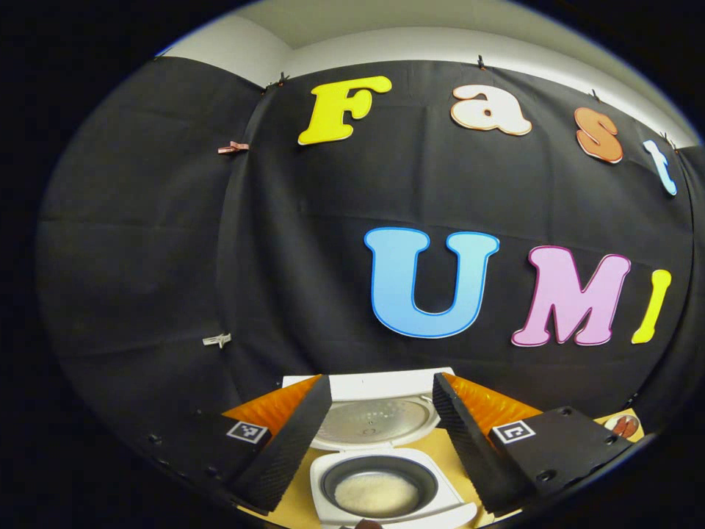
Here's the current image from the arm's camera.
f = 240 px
Which is closer: the spot at pixel x=401, y=101, the spot at pixel x=393, y=380?
Answer: the spot at pixel x=393, y=380
Which is closer: the spot at pixel x=423, y=358, the spot at pixel x=272, y=173?
Answer: the spot at pixel x=423, y=358
the depth at the spot at pixel x=345, y=106 (centimetres)?
Answer: 59.1 centimeters
the spot at pixel x=260, y=295 further than 87 centimeters from cam
Write 1 for yes and 0 for no.
Answer: 0
